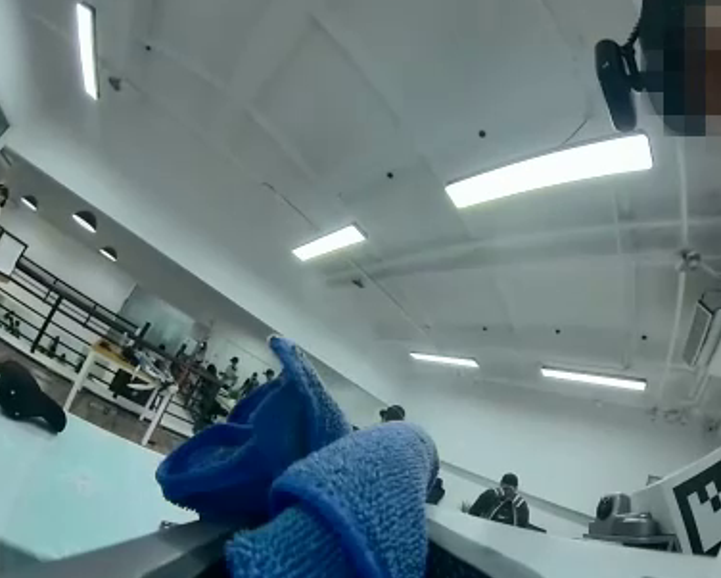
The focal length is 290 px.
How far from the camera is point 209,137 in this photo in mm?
3543

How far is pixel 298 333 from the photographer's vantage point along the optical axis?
187.50 inches

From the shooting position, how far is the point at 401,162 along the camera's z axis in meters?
2.86

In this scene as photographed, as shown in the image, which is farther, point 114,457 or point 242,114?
point 242,114

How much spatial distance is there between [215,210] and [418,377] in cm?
497.6

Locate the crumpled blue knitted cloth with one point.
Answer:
[302,511]

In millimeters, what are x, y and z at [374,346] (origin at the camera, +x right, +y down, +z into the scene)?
(302, 1162, 5841)

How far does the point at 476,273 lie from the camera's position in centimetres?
342.6

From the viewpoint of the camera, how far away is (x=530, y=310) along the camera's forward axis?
3359 mm

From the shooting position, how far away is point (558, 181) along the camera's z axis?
148.9 cm

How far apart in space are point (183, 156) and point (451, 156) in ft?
11.54

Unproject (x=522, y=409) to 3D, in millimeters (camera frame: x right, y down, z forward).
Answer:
(2754, 1880, 4220)

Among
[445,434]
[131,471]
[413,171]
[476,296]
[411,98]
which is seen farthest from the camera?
[445,434]

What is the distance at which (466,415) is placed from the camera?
15.758 feet

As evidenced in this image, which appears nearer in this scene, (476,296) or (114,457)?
(114,457)

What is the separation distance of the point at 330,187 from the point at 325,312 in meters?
2.29

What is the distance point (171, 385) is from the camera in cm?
248.9

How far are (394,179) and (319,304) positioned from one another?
2.66 m
